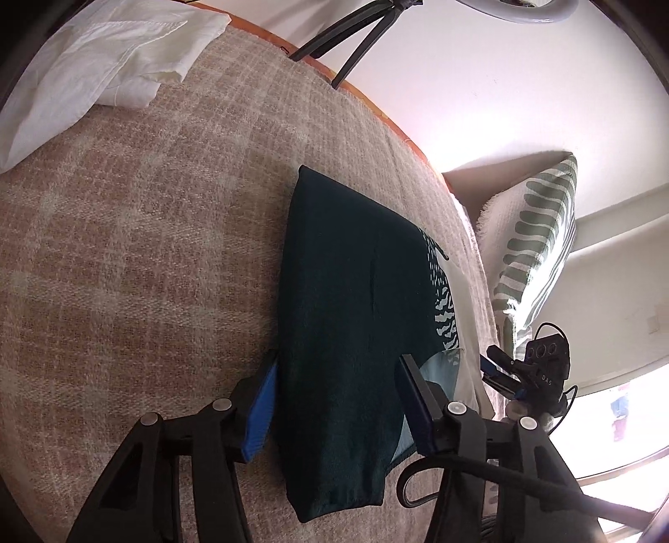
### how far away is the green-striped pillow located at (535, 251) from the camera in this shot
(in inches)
19.9 in

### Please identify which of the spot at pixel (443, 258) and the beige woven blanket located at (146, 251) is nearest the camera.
the beige woven blanket located at (146, 251)

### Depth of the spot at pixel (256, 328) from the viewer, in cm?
12.0 cm

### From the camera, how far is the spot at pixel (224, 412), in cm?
7.0 cm

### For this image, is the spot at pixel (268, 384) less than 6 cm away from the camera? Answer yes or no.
no

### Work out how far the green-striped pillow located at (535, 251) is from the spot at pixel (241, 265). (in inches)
26.6 in

